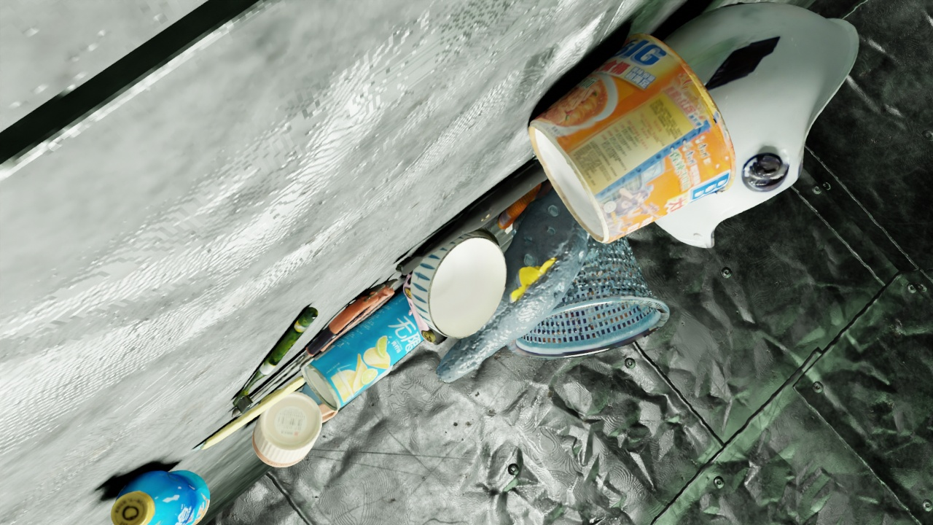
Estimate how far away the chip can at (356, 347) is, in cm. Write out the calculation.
Edges: (303, 391), (410, 307)
Real size parallel to the image plane ~ 17.2 cm
Apparent size = sqrt((410 - 303)**2 + (391 - 307)**2) = 136 px
Focal length ~ 670 px
Depth = focal length * real size / apparent size = 670 * 17.2 / 136 = 84.7 cm
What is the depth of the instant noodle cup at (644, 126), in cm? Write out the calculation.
Edges: (557, 193), (707, 90)
Real size parallel to the image plane ~ 15.2 cm
Apparent size = sqrt((707 - 557)**2 + (193 - 90)**2) = 182 px
Depth = focal length * real size / apparent size = 670 * 15.2 / 182 = 56.0 cm
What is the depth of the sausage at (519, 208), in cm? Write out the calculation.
Edges: (541, 183), (500, 229)
Real size parallel to the image plane ~ 8.5 cm
Apparent size = sqrt((541 - 500)**2 + (229 - 183)**2) = 62 px
Depth = focal length * real size / apparent size = 670 * 8.5 / 62 = 91.9 cm
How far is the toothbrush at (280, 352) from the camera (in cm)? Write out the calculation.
Edges: (315, 308), (235, 407)
Real size parallel to the image plane ~ 11.4 cm
Apparent size = sqrt((315 - 235)**2 + (407 - 308)**2) = 127 px
Depth = focal length * real size / apparent size = 670 * 11.4 / 127 = 60.1 cm
